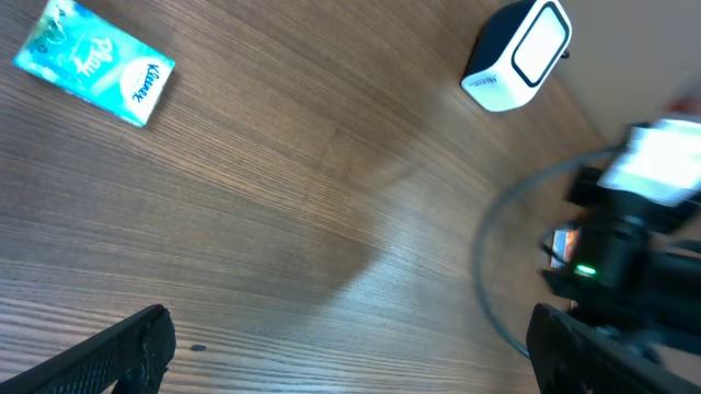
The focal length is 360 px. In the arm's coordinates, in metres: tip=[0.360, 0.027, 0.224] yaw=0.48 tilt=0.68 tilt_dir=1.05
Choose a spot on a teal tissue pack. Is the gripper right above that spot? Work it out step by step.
Teal tissue pack: pixel (79, 53)
Where the gripper would land: (185, 210)
Error right in the picture ≈ -0.063 m
Error up in the picture ≈ 0.108 m
Picture right, in the arm's axes = (cos(yaw), sin(yaw)) = (cos(0.48), sin(0.48)) = (0.887, 0.462)
Picture up, in the arm's axes = (-sin(yaw), cos(yaw)) = (-0.462, 0.887)
Move = error right · picture right + error up · picture up = -0.063 · (0.887, 0.462) + 0.108 · (-0.462, 0.887) = (-0.106, 0.067) m
Goal = tip + move = (0.360, 0.027) + (-0.106, 0.067) = (0.254, 0.094) m
Distance to move = √((-0.106)² + 0.067²) = 0.125 m
Lined up (within 0.02 m)? 0.125 ≥ 0.02, so no
